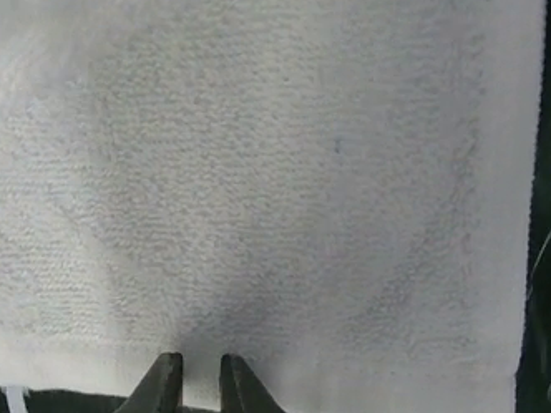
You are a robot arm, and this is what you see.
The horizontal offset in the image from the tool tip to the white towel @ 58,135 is 3.0 cm to the left.
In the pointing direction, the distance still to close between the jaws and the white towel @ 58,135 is 3.2 cm.
